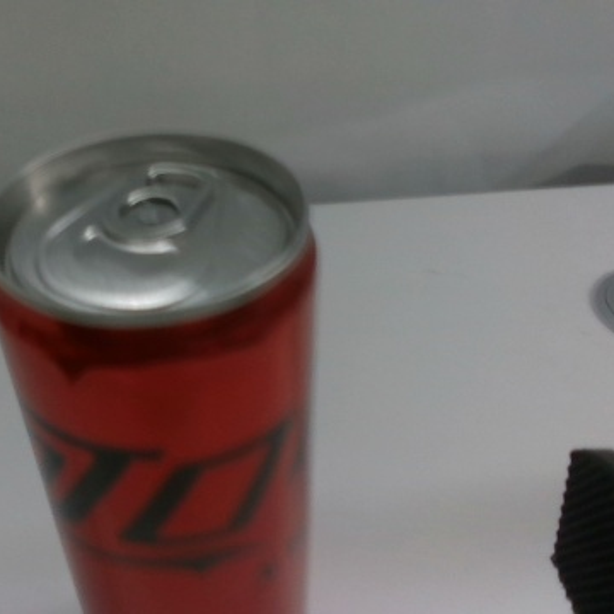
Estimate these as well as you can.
In the wrist camera image, the vertical offset of the red soda can located at (152, 253) from the gripper's pointing line is 29 millimetres up.
The remaining forward travel before the fingers are even with the red soda can located at (152, 253) is 48 millimetres.
Relative to the jaws, the side-to-side position of the red soda can located at (152, 253) is 18 millimetres to the left.
